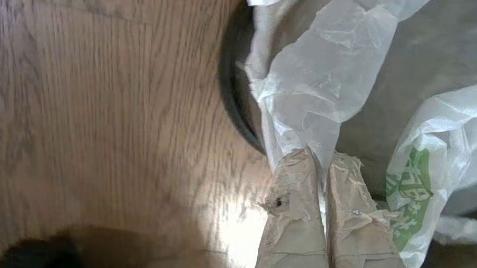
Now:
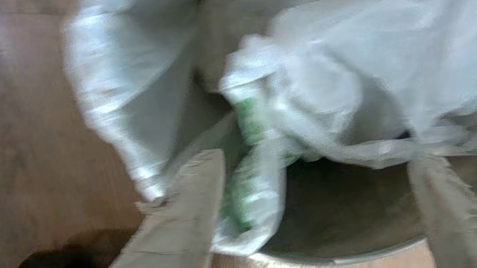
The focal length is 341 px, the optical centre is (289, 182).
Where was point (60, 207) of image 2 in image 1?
[58, 196]
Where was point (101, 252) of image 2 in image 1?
[88, 249]
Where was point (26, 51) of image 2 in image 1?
[62, 42]
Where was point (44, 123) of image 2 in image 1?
[62, 113]
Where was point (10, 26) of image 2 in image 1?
[53, 16]
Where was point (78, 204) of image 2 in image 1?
[76, 196]
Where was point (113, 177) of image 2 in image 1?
[118, 176]
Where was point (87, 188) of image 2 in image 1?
[89, 182]
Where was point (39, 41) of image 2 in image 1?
[78, 36]
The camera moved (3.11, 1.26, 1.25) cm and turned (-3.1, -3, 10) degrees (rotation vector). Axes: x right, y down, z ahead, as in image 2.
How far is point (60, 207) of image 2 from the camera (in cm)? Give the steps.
Match in image 1: (58, 196)
Lens distortion: small
Without the rotation = (58, 196) rotated by (3.1, 3, -10) degrees = (88, 214)
Shift in x = 88 - 60 = 28 px
Pixels from centre = 88 - 289 = -201 px
Depth = (focal length × move right - pixels from centre × move ahead) / shift = (341 × 3.11 - (-201) × 1.25) / 28 = (1060.51 - (-251.25)) / 28 = 1311.76 / 28 = 46.8 cm
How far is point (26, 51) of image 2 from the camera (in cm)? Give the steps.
Match in image 1: (62, 42)
Lens distortion: small
Without the rotation = (62, 42) rotated by (3.1, 3, -10) degrees = (61, 65)
Shift in x = 61 - 26 = 35 px
Pixels from centre = 61 - 289 = -228 px
Depth = (focal length × move right - pixels from centre × move ahead) / shift = (341 × 3.11 - (-228) × 1.25) / 35 = (1060.51 - (-285)) / 35 = 1345.51 / 35 = 38.4 cm
